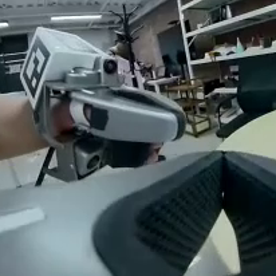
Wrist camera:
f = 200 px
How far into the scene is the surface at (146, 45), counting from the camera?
It's roughly 4858mm from the lens.

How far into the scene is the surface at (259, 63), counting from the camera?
It's roughly 1435mm from the lens.

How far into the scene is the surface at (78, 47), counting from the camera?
It's roughly 213mm from the lens.

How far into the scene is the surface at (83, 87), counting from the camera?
It's roughly 195mm from the lens.

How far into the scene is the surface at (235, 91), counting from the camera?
It's roughly 2067mm from the lens.

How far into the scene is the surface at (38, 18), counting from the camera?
It's roughly 4643mm from the lens.

